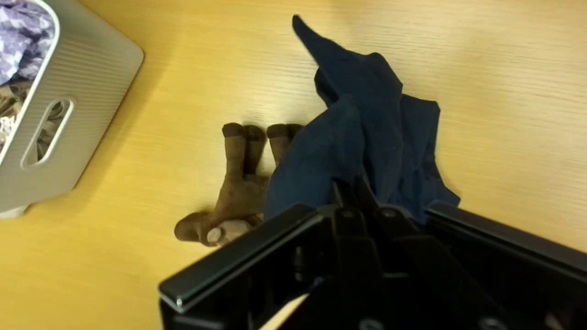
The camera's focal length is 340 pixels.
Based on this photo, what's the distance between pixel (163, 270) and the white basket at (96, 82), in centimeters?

30.1 centimeters.

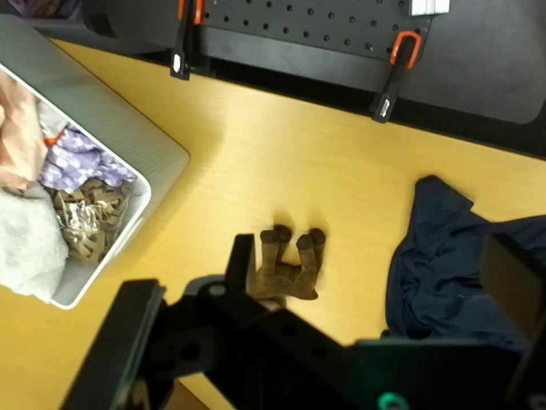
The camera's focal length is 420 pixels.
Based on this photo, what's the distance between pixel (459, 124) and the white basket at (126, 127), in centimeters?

107.7 centimeters.

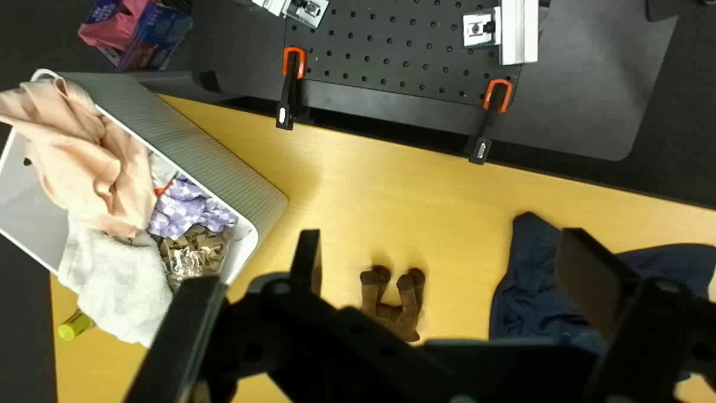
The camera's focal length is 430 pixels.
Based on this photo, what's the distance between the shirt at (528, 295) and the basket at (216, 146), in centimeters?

56.1 centimeters.

